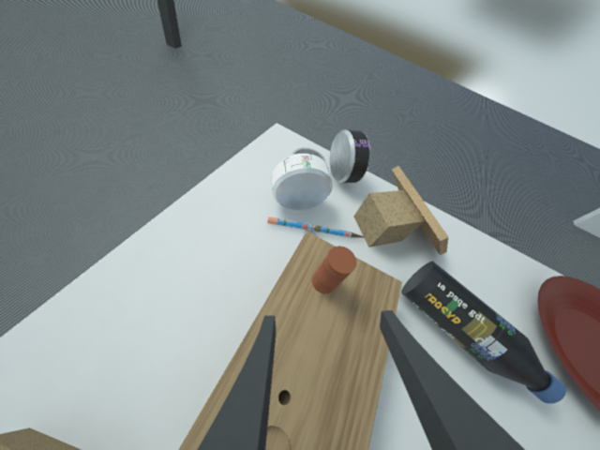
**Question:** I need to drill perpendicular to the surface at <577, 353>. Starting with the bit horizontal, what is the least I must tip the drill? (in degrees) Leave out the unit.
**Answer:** 90

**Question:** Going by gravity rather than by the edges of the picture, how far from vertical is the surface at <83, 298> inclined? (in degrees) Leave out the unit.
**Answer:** 90

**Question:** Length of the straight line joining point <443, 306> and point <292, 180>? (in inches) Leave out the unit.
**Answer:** 9.2

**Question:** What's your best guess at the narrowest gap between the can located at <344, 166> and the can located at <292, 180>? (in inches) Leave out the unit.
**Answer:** 1.5

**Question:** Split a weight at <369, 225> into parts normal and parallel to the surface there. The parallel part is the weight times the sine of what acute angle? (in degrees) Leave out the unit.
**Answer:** 90

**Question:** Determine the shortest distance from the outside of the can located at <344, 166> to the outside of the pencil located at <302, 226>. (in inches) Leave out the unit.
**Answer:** 3.4

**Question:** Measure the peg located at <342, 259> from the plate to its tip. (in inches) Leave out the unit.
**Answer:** 2.1

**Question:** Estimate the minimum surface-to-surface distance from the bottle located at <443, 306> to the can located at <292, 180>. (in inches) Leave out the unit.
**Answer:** 6.3

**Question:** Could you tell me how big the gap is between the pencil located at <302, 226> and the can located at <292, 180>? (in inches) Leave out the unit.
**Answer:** 0.8

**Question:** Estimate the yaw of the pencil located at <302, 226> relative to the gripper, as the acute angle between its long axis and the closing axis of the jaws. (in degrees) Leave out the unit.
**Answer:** 6

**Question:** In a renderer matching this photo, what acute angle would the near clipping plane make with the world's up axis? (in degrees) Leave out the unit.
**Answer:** 54

